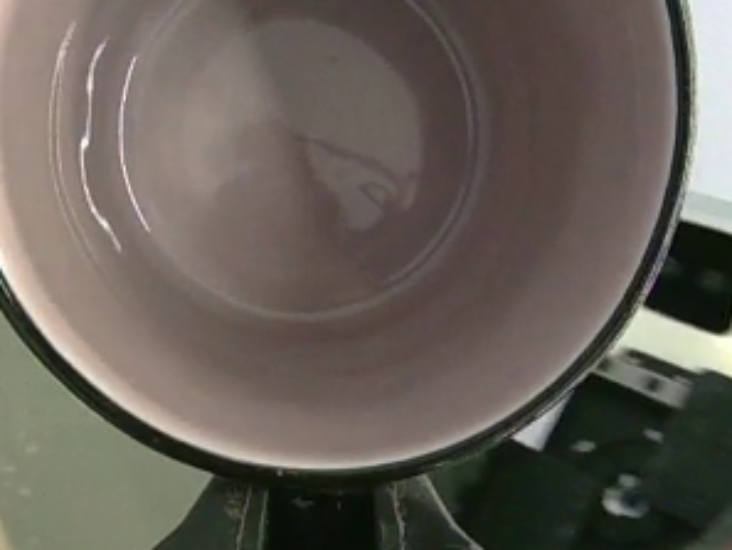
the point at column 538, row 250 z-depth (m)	0.13
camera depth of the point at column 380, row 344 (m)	0.14
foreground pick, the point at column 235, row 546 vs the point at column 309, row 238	point at column 235, row 546
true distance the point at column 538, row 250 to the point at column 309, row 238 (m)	0.03
